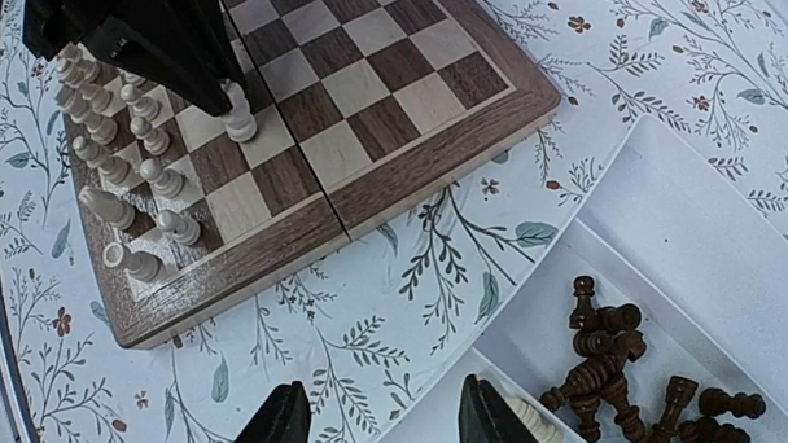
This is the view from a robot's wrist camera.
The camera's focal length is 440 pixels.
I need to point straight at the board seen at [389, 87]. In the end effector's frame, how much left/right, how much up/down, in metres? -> 0.007 metres to the right, 0.028 metres up.
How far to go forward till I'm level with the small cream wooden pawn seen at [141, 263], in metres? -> 0.105 metres.
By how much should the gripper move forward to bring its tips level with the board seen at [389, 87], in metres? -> 0.179 metres.
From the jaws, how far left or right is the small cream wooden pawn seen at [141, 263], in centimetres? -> 12.2 centimetres to the left.
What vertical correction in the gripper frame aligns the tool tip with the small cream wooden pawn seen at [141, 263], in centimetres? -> 4.1 centimetres down.
